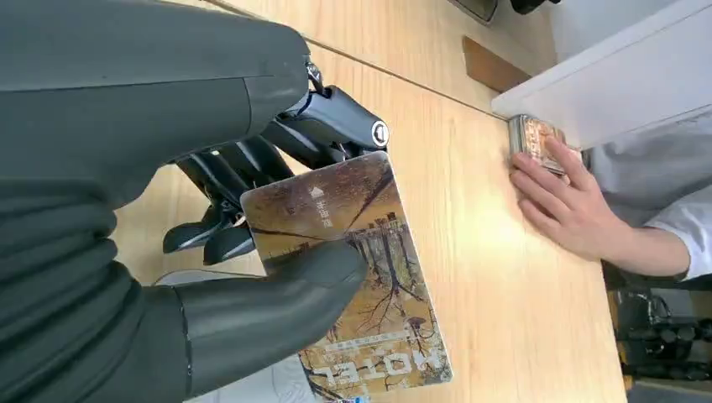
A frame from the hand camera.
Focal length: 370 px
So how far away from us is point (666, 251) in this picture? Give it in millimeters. About 436 millimeters.
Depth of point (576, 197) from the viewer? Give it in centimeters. About 39.9 centimeters.
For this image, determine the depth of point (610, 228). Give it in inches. About 16.3 inches.
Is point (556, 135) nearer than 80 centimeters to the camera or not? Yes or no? Yes.
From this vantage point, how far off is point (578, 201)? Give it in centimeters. About 39.9 centimeters.
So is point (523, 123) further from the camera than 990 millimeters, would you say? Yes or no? No.
